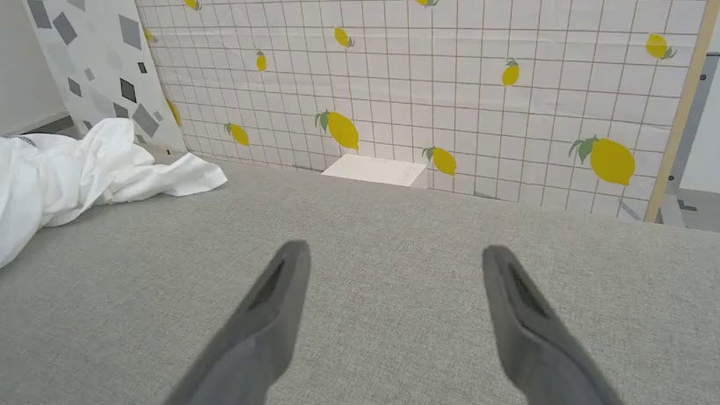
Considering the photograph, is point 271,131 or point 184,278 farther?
point 271,131

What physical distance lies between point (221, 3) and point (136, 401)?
0.999 metres

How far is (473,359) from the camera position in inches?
9.90

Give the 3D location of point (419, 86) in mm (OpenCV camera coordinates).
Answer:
(128, -245, 917)

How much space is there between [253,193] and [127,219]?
12.4cm

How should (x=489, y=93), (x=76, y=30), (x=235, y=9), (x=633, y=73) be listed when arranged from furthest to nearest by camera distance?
(x=76, y=30), (x=235, y=9), (x=489, y=93), (x=633, y=73)

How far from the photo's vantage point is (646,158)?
2.538 ft

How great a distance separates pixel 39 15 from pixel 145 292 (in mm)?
1450

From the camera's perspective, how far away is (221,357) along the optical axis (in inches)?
3.04

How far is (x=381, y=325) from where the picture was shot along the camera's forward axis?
0.283 metres

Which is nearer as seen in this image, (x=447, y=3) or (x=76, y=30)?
(x=447, y=3)

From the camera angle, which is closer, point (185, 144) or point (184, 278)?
point (184, 278)

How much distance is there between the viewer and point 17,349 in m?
0.303

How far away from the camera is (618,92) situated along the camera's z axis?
2.448 feet

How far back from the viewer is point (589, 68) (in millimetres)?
749

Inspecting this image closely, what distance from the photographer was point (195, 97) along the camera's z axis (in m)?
1.237

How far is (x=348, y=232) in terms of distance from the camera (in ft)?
1.251

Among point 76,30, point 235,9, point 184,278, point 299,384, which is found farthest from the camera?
point 76,30

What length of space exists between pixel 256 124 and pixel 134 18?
0.428 m

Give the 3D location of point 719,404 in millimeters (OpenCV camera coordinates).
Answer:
(189, 106, 210)

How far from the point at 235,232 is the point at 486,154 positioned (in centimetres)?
66.2

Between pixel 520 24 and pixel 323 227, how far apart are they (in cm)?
60.2

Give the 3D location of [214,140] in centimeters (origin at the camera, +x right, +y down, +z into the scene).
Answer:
(-42.0, -18.2, 128.9)
